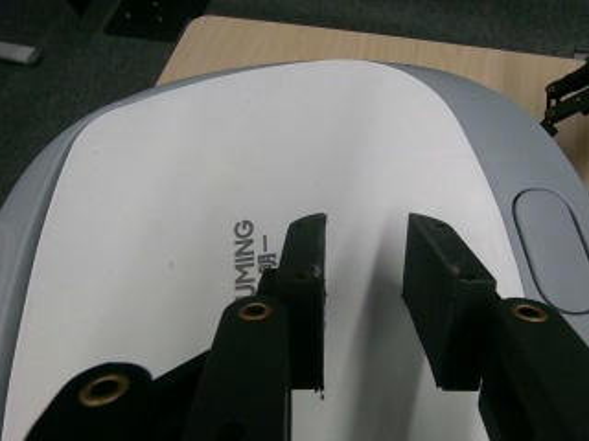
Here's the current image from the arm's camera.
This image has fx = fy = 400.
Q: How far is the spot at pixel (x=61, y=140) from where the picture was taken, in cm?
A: 16.2 cm
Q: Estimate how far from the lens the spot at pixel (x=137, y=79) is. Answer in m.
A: 1.506 m
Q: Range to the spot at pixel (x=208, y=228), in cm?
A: 12.6 cm
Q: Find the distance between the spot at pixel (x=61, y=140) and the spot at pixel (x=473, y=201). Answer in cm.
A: 15.5 cm
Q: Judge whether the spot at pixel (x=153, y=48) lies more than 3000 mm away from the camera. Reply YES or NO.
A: NO
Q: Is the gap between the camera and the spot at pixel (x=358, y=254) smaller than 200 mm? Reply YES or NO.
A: YES
